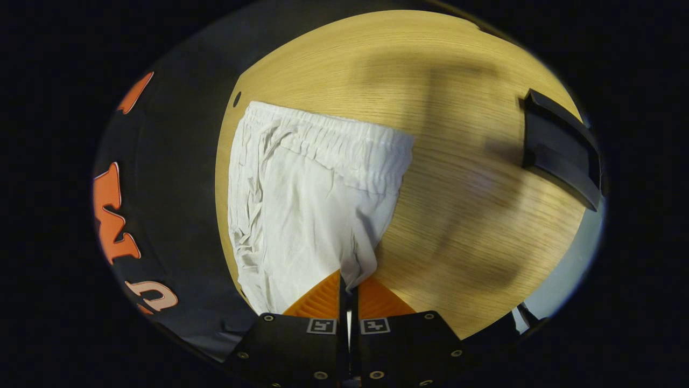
(1) depth from camera for pixel (442, 194)
Answer in mm. Roughly is fine.
Solution: about 106 mm
(2) In this image, which is closer: pixel (256, 277) or the white trousers?
Solution: the white trousers
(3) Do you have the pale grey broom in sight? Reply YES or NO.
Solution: NO
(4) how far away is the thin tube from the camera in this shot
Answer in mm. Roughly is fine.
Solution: thin tube not visible
(5) Where along the depth axis is the elastic waist, counting from the camera? Answer in mm. Roughly is fine.
Solution: about 144 mm
